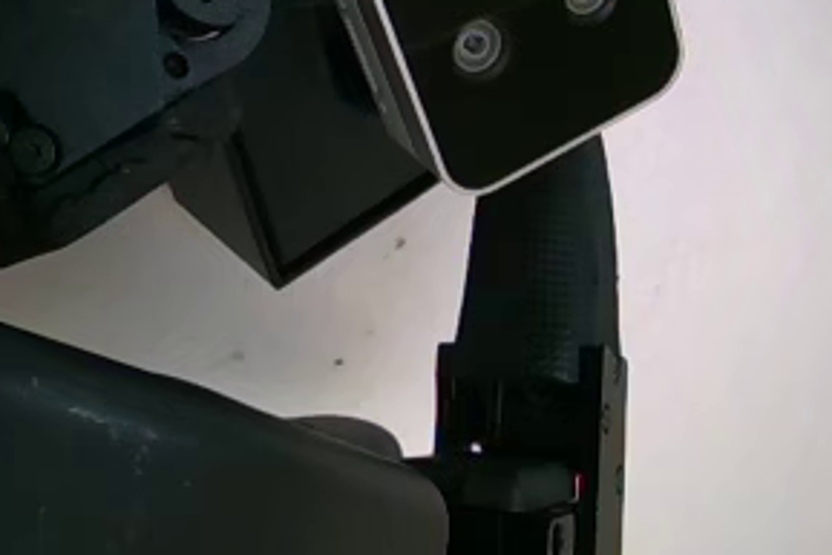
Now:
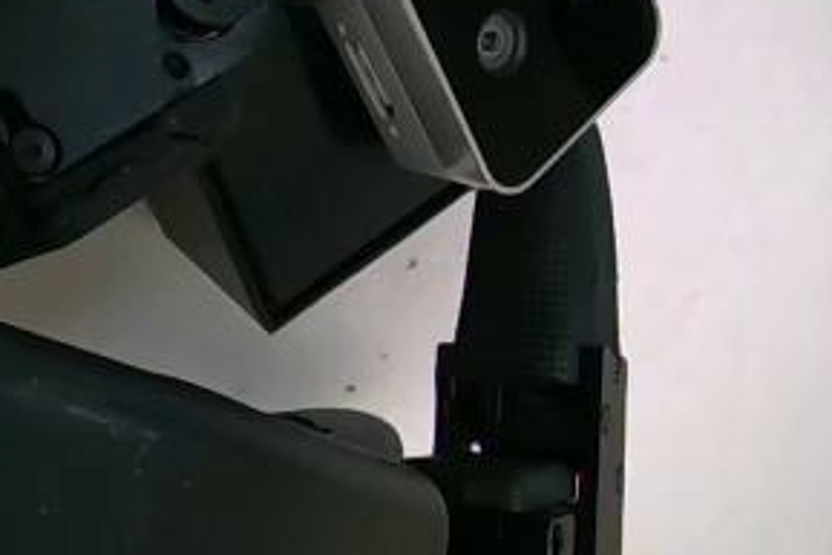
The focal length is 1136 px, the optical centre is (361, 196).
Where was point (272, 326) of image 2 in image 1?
[279, 282]
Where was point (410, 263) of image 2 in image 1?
[398, 242]
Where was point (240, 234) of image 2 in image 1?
[255, 191]
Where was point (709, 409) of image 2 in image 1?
[674, 403]
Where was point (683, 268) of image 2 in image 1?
[654, 263]
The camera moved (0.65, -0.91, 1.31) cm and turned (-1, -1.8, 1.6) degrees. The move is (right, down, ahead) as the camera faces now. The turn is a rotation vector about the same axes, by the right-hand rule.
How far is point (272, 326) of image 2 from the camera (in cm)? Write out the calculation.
Same point in image 1: (279, 282)
Lens distortion: small
Without the rotation = (279, 282) rotated by (1, 1.8, -1.6) degrees = (317, 264)
Disparity in y = 264 − 326 = -62 px
Pixels from centre = 264 − 196 = 68 px
Depth = (focal length × move down − pixels from centre × move ahead) / disparity = (1136 × (-0.91) − 68 × 1.31) / (-62) = (-1033.76 − 89.08) / (-62) = -1122.84 / (-62) = 18.1 cm
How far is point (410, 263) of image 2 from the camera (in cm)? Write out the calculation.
Same point in image 1: (398, 242)
Lens distortion: small
Without the rotation = (398, 242) rotated by (1, 1.8, -1.6) degrees = (435, 221)
Disparity in y = 221 − 263 = -42 px
Pixels from centre = 221 − 196 = 25 px
Depth = (focal length × move down − pixels from centre × move ahead) / disparity = (1136 × (-0.91) − 25 × 1.31) / (-42) = (-1033.76 − 32.75) / (-42) = -1066.51 / (-42) = 25.4 cm
